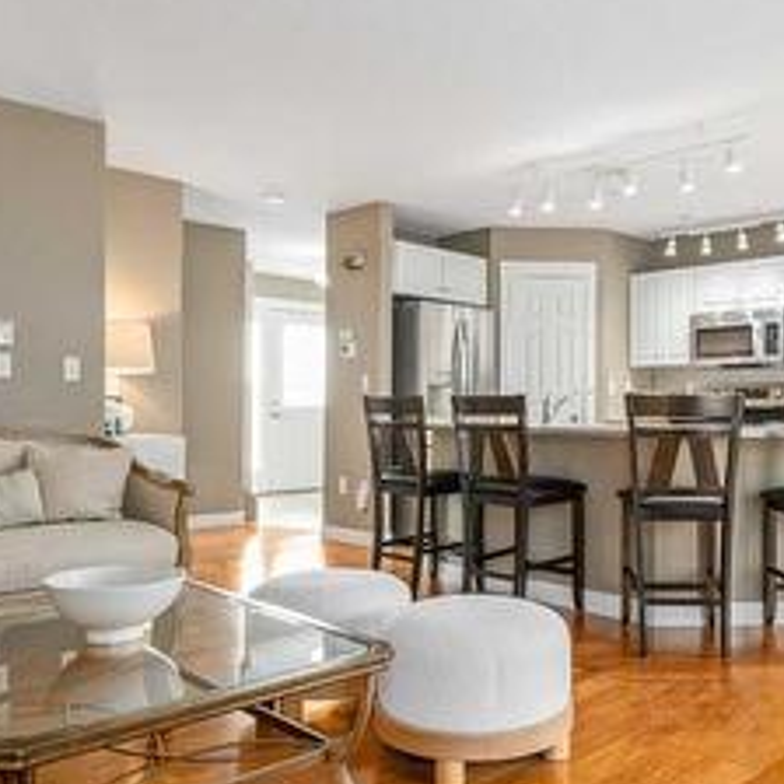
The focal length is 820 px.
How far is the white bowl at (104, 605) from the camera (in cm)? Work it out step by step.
Edges: (42, 584), (184, 584)
True size ≈ 29.9 cm
Size in pixels = 184 - 42 = 142 px
Distance from the camera = focal length * true size / size in pixels = 820 * 29.9 / 142 = 172.7 cm
